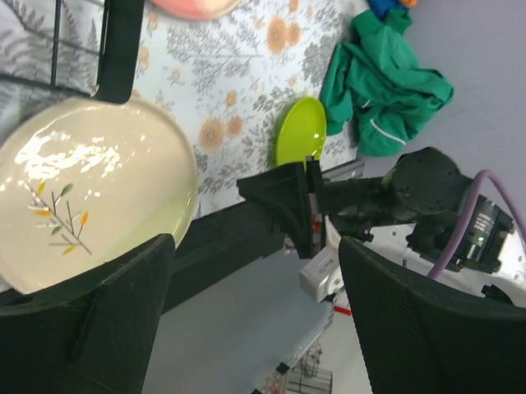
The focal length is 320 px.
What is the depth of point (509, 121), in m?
0.63
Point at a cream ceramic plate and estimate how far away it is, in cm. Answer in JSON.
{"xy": [99, 176], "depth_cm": 30.8}
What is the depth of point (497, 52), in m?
0.62
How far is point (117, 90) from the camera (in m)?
0.23
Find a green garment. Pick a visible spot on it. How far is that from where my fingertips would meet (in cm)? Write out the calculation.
Where the fingertips would meet: at (253, 239), depth ≈ 14.9 cm
Green garment: at (376, 81), depth ≈ 57.0 cm
Ahead = object depth - fingertip depth = 57.0 - 14.9 = 42.1 cm
Right of the fingertips ≈ 21.6 cm
Down from the fingertips ≈ -22.9 cm
Total distance = sqrt(ahead^2 + right^2 + down^2) = sqrt(42.1^2 + 21.6^2 + (-22.9)^2) = 52.6 cm
